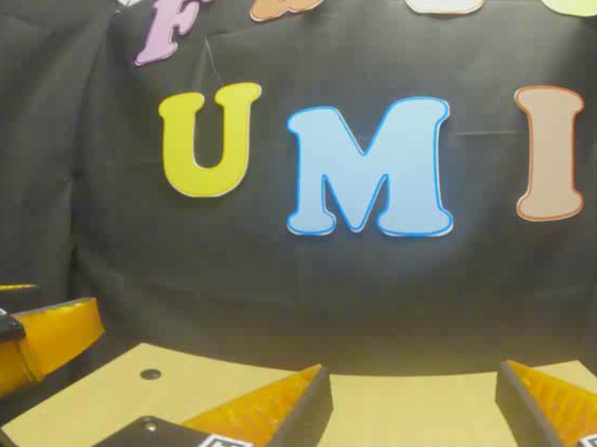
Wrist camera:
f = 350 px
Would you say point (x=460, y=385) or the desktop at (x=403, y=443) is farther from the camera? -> Point (x=460, y=385).
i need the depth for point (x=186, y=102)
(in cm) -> Roughly 81.7 centimeters.
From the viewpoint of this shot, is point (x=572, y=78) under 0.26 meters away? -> No.
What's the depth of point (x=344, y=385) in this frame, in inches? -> Roughly 25.5 inches.
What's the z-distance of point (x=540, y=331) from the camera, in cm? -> Roughly 56.0 centimeters.
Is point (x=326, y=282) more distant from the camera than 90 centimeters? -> No.
